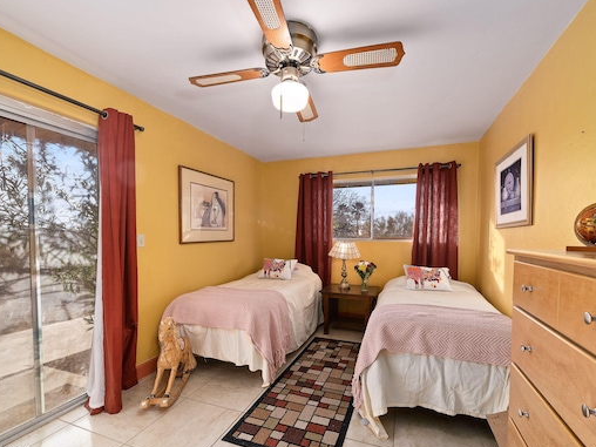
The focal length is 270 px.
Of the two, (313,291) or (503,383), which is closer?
(503,383)

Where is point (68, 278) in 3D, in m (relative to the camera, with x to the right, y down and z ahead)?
(-1.61, 0.39, 1.94)

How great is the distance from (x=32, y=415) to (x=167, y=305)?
3.43 feet

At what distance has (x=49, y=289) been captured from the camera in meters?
1.83

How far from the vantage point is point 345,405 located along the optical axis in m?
1.96

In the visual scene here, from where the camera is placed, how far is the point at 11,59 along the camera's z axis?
5.28 ft

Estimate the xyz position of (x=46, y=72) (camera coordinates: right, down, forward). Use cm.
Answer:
(-160, -96, 176)

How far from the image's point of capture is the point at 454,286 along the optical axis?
2878 millimetres

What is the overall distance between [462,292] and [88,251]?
3.30 meters

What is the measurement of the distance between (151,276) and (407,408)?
92.5 inches

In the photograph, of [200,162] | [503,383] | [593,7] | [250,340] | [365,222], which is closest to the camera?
[593,7]

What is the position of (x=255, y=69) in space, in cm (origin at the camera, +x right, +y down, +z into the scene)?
(-24, -88, 156)

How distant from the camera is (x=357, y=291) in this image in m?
3.32

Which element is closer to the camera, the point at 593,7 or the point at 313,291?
the point at 593,7

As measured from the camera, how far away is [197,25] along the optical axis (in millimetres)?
1493

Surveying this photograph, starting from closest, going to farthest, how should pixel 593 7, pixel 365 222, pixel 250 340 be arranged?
pixel 593 7 → pixel 250 340 → pixel 365 222

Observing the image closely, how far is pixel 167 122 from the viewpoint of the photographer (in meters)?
2.61

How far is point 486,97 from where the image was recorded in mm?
2211

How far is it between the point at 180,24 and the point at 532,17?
185cm

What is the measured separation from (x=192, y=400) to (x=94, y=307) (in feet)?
3.31

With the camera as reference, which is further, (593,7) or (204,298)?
(204,298)

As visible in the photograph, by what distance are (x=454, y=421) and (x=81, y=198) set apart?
3.07m

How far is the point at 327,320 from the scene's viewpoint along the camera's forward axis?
3285mm
